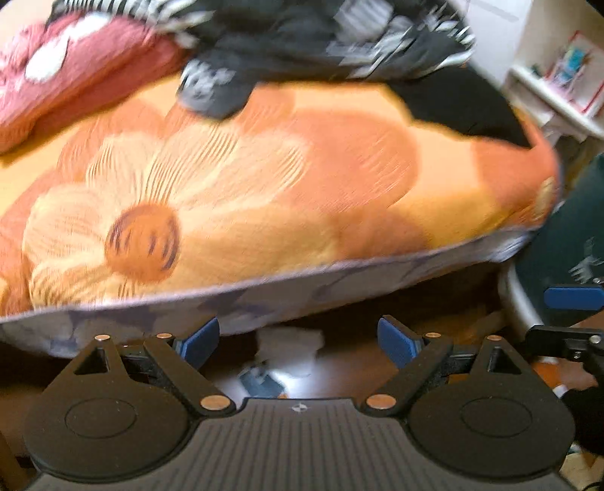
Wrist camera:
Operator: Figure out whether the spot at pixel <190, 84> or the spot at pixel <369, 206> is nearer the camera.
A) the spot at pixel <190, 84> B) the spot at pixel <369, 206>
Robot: B
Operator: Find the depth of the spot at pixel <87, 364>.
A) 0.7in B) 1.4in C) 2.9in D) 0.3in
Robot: C
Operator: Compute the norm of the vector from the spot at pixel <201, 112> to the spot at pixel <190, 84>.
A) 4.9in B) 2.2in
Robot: B
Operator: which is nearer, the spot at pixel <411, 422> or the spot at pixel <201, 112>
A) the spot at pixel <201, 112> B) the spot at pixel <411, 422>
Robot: B
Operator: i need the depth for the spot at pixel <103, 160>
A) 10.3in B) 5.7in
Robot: A
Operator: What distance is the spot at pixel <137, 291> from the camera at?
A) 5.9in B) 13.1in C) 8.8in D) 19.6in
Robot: C
